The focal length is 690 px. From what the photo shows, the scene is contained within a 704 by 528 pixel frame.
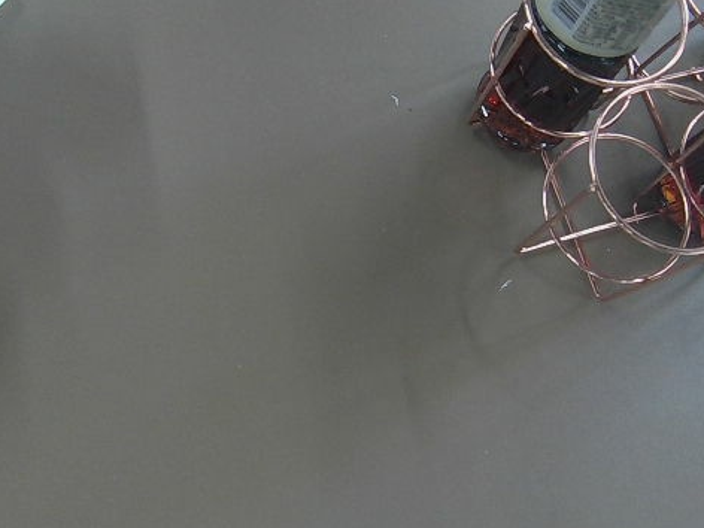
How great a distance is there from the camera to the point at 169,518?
1.214ft

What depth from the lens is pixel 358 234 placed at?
42.7 cm

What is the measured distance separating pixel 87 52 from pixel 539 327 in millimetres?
326

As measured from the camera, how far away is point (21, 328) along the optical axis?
38.7cm

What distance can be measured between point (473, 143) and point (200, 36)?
0.188 meters

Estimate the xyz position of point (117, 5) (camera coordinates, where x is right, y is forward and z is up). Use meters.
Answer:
(-0.148, 0.448, 0.163)

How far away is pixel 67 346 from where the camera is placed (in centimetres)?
38.8

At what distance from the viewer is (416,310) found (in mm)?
418

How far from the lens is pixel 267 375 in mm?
397

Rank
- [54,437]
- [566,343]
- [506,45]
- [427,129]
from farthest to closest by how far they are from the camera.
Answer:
[427,129] > [566,343] > [506,45] > [54,437]

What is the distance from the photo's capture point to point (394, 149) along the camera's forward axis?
0.445 metres

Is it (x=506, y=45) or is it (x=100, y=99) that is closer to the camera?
(x=506, y=45)

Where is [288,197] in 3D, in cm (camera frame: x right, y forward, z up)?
(-3.9, 42.8, 4.1)

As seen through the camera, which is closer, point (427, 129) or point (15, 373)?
point (15, 373)

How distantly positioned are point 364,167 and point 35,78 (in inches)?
8.09

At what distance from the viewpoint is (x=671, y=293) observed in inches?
17.46

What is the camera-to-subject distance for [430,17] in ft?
1.561

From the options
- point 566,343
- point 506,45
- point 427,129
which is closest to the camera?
point 506,45

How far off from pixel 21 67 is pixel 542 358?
0.361 m

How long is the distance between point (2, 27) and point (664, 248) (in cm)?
40.0

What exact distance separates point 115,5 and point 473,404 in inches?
13.14

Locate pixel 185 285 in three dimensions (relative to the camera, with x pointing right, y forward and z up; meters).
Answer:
(-0.096, 0.405, -0.013)
